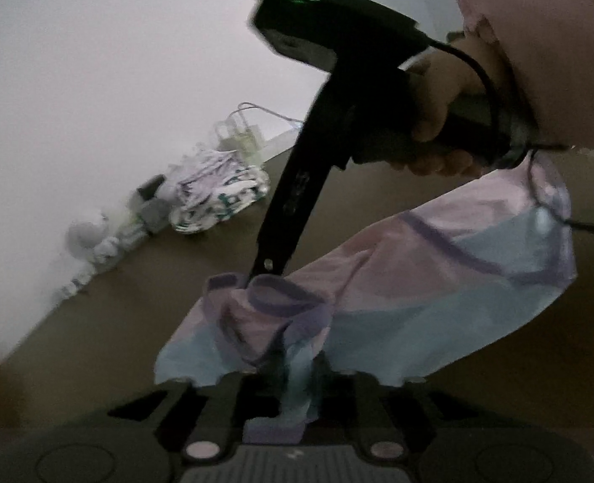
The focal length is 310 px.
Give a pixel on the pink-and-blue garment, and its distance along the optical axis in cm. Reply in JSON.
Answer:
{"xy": [422, 292], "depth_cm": 18.0}

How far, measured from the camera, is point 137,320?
1.076ft

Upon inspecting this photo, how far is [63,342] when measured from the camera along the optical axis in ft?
1.226

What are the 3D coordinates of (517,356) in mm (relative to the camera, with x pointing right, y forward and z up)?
(122, 133, -58)

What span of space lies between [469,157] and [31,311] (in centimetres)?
83.4

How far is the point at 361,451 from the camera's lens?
52mm

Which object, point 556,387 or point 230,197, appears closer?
point 556,387

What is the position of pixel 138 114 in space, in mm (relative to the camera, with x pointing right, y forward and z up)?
(-339, 581, 287)

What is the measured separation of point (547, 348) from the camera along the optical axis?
0.413 feet

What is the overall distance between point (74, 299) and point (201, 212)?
34.5 centimetres

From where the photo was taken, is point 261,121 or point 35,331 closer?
point 35,331

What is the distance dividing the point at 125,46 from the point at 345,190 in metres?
0.586

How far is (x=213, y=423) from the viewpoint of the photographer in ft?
0.211

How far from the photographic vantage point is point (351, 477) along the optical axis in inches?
1.73

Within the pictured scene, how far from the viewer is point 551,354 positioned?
0.122 metres

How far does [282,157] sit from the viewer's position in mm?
668

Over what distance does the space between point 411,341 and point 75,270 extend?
0.700 meters

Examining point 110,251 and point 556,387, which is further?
point 110,251
